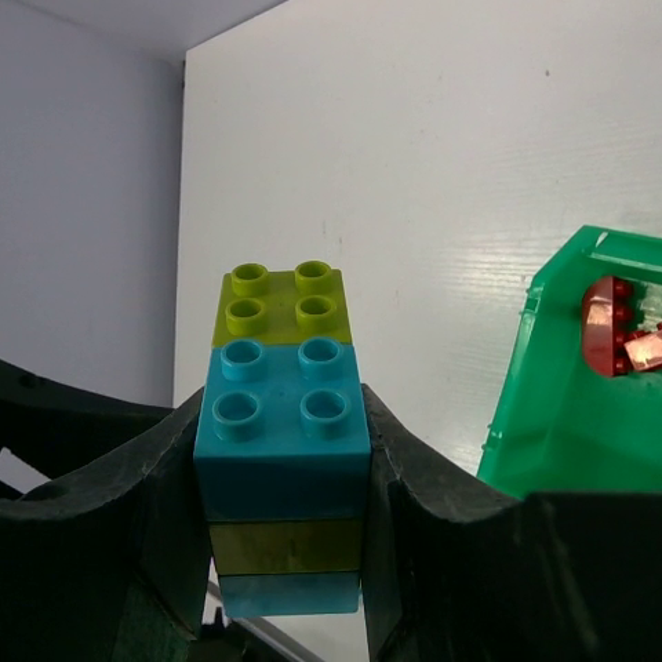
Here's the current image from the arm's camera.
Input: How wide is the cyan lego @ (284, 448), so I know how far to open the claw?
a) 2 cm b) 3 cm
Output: b
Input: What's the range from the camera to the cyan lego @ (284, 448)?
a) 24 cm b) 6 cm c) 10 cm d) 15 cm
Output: c
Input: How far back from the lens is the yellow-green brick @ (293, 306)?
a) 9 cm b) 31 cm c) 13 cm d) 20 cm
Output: c
